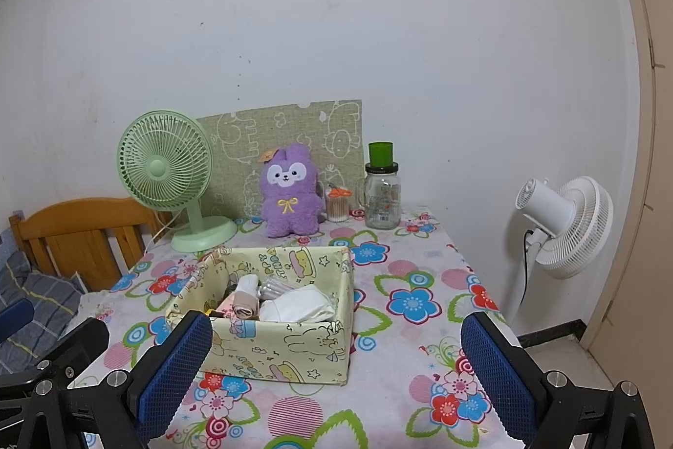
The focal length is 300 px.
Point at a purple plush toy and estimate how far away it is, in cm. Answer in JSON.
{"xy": [293, 205], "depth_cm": 64.4}
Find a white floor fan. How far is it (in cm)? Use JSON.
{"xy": [573, 220], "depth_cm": 58.0}
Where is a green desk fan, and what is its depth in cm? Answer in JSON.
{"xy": [165, 161], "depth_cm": 50.3}
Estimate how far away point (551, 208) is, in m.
0.600
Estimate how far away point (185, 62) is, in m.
0.618
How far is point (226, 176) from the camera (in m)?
0.751
